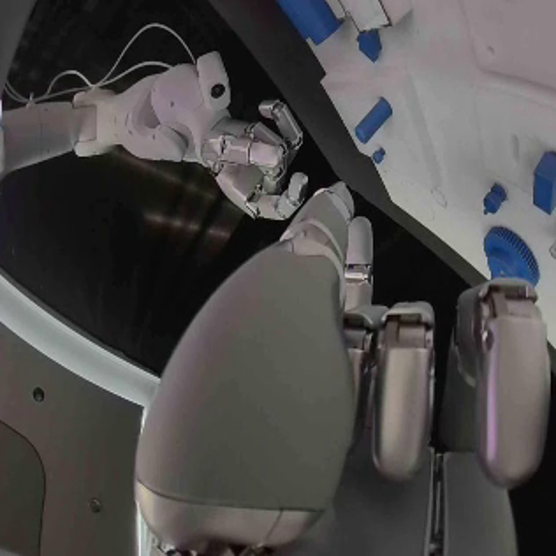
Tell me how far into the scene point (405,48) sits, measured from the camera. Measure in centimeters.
12.3 centimeters or so.
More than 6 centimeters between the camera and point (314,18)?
Yes.
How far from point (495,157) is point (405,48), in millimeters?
Best guess: 88 millimeters.
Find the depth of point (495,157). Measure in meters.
Approximately 0.103 meters.
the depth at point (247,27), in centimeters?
35.8 centimeters from the camera.
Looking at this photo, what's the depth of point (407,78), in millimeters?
That's 142 millimeters.
